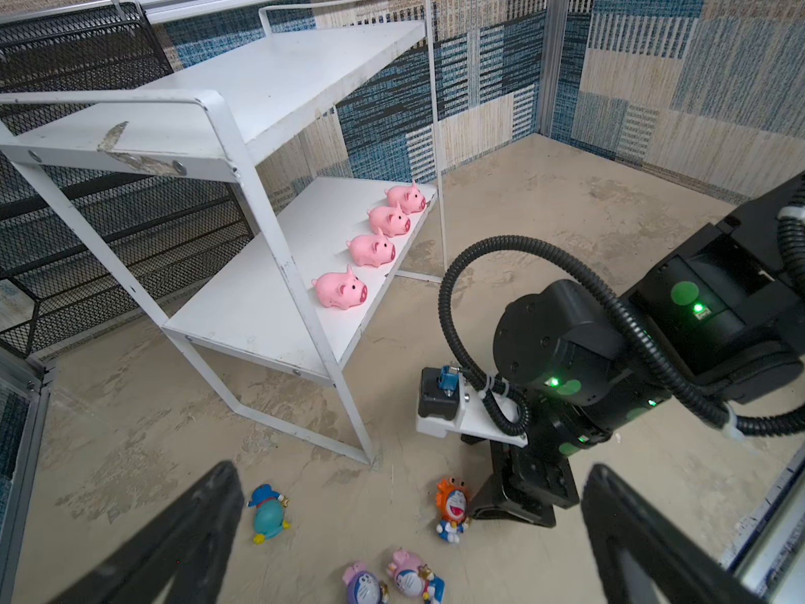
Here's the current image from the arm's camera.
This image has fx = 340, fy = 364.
[request] A vertical line starts at the photo's centre and slides sideways. To cross the blue figurine seen at (x=271, y=500) before reaching a side edge, which way should it slide, right or left?
a. right b. left
[reply] b
[request] If this image is rotated 90 degrees counterclockwise, would the blue figurine seen at (x=271, y=500) end up above or below the gripper?
a. below b. above
[reply] a
[request] If I crop the image to keep only what lies left of the gripper, will the shiny pink plastic pig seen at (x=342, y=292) still be in the crop?
a. yes b. no
[reply] a
